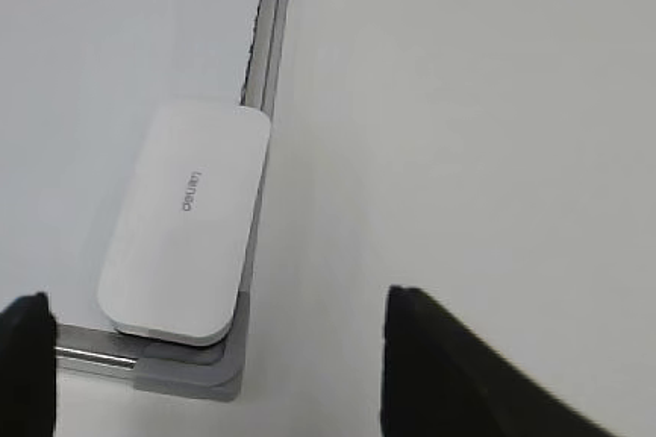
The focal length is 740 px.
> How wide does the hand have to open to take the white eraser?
The white eraser: about 6.2 centimeters.
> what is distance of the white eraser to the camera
34.3 centimeters.
